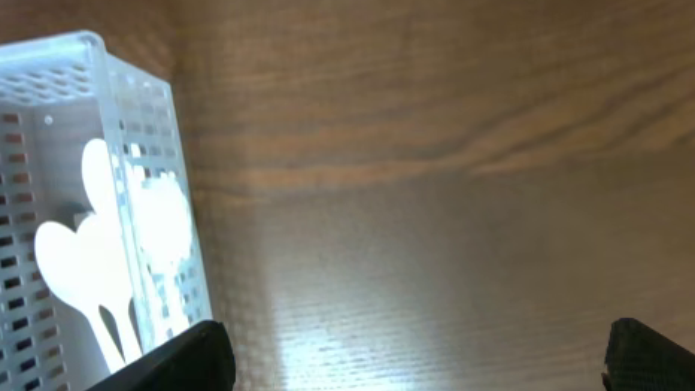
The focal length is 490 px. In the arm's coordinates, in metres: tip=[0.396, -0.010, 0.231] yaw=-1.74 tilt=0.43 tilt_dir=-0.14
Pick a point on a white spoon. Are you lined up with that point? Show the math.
White spoon: at (58, 249)
Where the gripper would land: (415, 231)
Error right in the picture ≈ -0.240 m
Error up in the picture ≈ -0.015 m
Picture right, in the arm's axes = (cos(yaw), sin(yaw)) = (cos(-1.74), sin(-1.74)) = (-0.168, -0.986)
Picture up, in the arm's axes = (-sin(yaw), cos(yaw)) = (0.986, -0.168)
Move = error right × picture right + error up × picture up = -0.240 × (-0.168, -0.986) + (-0.015) × (0.986, -0.168) = (0.026, 0.239) m
New position = tip + move = (0.396, -0.010) + (0.026, 0.239) = (0.422, 0.229) m
Distance to move = √(0.026² + 0.239²) = 0.240 m
Lined up (within 0.02 m)? 0.240 ≥ 0.02, so no
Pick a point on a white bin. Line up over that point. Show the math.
White bin: at (38, 94)
Where the gripper would land: (415, 231)
Error right in the picture ≈ -0.245 m
Error up in the picture ≈ 0.088 m
Picture right, in the arm's axes = (cos(yaw), sin(yaw)) = (cos(-1.74), sin(-1.74)) = (-0.168, -0.986)
Picture up, in the arm's axes = (-sin(yaw), cos(yaw)) = (0.986, -0.168)
Move = error right × picture right + error up × picture up = -0.245 × (-0.168, -0.986) + 0.088 × (0.986, -0.168) = (0.128, 0.227) m
New position = tip + move = (0.396, -0.010) + (0.128, 0.227) = (0.524, 0.217) m
Distance to move = √(0.128² + 0.227²) = 0.261 m
Lined up before the move (within 0.02 m)? 0.261 ≥ 0.02, so no
